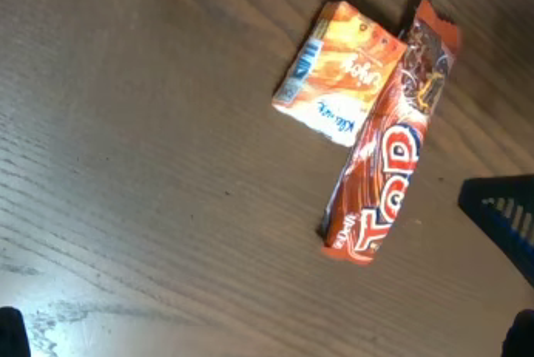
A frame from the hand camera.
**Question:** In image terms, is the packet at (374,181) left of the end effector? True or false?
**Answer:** False

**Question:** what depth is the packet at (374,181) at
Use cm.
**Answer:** About 32.8 cm

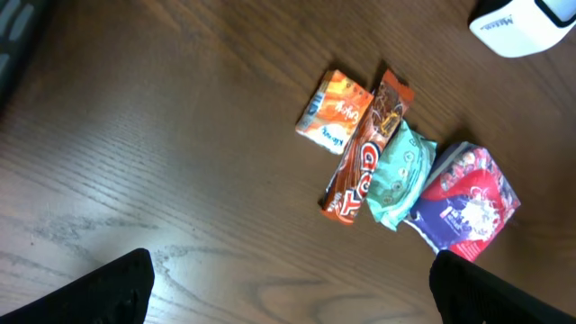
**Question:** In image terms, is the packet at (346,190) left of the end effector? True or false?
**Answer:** False

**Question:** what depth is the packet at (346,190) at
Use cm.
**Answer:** About 33.3 cm

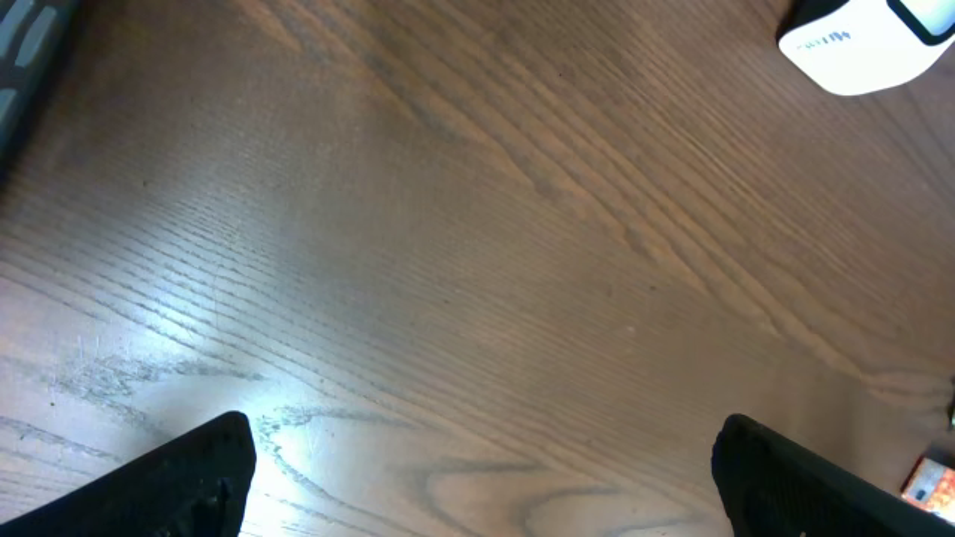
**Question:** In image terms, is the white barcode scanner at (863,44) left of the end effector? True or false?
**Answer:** False

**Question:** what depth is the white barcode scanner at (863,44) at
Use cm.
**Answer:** About 31.9 cm

